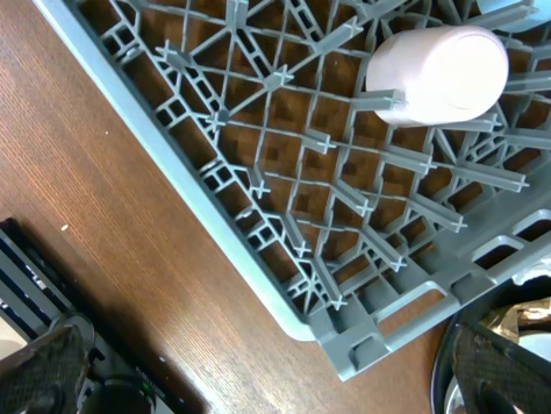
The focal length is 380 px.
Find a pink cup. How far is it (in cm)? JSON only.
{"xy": [441, 76], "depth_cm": 23.2}
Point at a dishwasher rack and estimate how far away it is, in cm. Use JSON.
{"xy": [284, 175], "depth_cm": 33.6}
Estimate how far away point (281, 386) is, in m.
0.407
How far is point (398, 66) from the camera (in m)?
0.260
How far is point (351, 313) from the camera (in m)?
0.345
